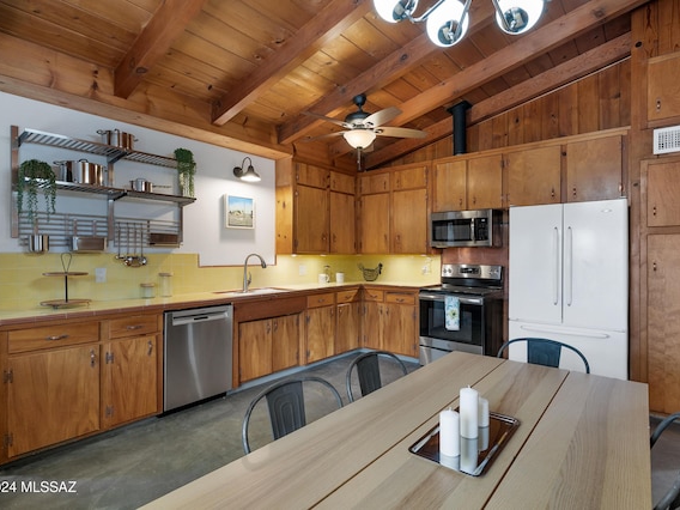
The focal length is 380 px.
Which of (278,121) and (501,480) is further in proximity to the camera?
(278,121)

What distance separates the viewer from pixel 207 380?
3.31m

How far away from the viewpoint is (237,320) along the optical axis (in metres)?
3.54

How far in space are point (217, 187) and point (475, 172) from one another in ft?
9.21

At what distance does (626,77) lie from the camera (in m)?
3.51

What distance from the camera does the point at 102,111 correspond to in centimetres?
316

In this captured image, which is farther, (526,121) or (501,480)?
(526,121)

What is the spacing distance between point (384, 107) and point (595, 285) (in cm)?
273

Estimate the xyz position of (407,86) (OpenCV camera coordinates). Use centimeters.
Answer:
(70, -173, 388)

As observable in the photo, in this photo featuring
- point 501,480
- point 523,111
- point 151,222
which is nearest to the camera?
point 501,480

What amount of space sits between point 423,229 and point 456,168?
0.82 m

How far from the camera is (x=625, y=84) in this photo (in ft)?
11.6

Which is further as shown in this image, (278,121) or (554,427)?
(278,121)

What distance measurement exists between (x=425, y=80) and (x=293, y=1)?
1.71m

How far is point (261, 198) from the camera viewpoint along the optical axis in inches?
178

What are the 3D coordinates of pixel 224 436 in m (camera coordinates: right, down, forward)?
(-0.83, 1.31, 2.78)

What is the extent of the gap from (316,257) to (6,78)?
337cm

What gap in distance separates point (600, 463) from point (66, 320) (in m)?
2.93

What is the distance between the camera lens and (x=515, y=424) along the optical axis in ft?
4.37

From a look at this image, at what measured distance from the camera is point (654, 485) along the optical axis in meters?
2.07

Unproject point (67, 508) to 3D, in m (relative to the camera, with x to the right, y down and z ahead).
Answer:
(-1.41, 1.31, 2.03)

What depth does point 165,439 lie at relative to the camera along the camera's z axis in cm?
274

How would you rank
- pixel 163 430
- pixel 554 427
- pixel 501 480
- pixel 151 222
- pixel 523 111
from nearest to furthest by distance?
pixel 501 480
pixel 554 427
pixel 163 430
pixel 151 222
pixel 523 111
